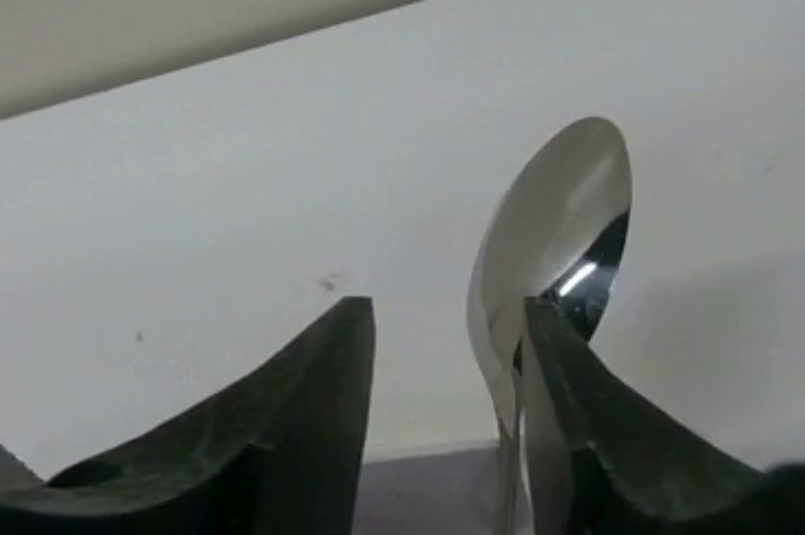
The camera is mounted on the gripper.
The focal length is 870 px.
(1) Tell me if the tool tip is pointed at the silver spoon with no more than 2 cm of miss. Return JSON.
Solution: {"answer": false}
(2) In the direction the fingers point, how far is the silver spoon ahead of the jaws? Use centimeters. Return JSON.
Solution: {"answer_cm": 4}
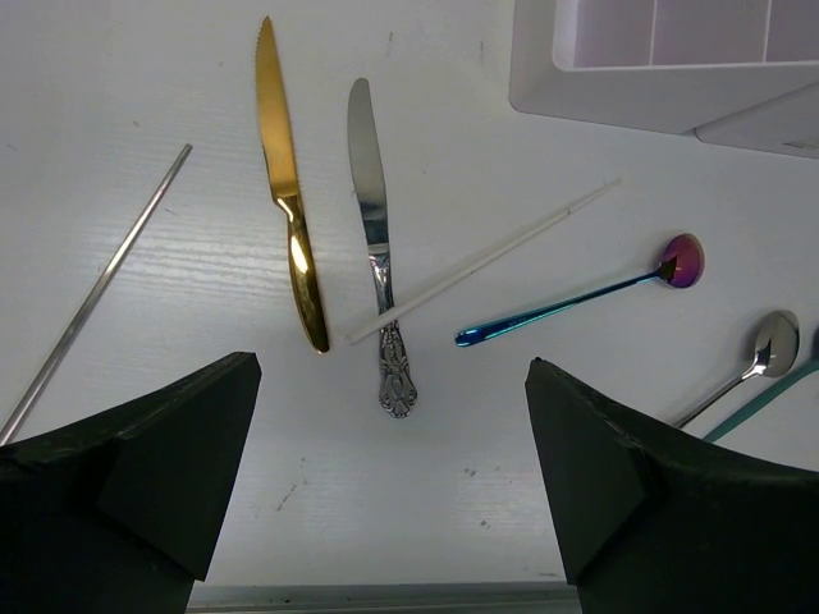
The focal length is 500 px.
(3) In the direction the fingers point, how far is the gold knife at (274,120) ahead of the jaws? Use centimeters. Return JSON.
Solution: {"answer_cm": 22}
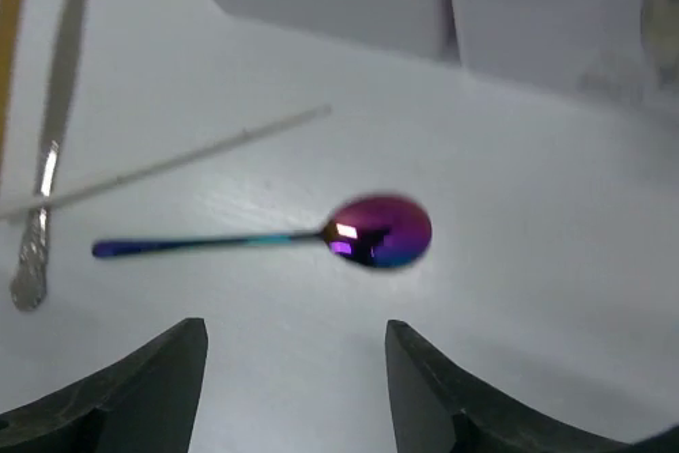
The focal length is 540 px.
(4) In the direction the fingers point, how far is the silver knife at (27,287) ahead of the jaws? Use centimeters. Return JSON.
Solution: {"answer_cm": 13}
